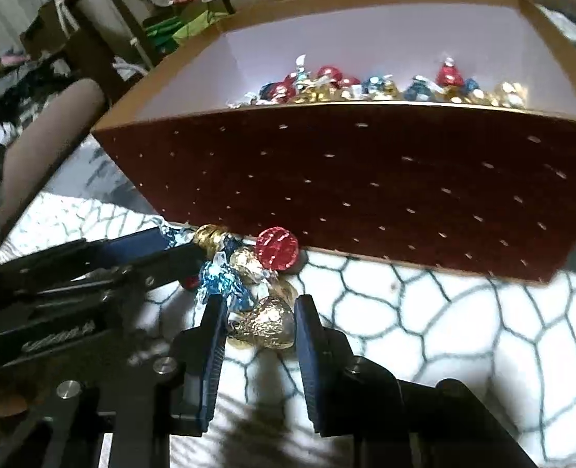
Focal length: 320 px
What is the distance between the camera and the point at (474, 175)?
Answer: Around 9.0 cm
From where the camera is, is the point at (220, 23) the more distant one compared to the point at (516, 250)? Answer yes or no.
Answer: Yes
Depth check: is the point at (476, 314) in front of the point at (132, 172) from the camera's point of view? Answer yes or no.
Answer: Yes
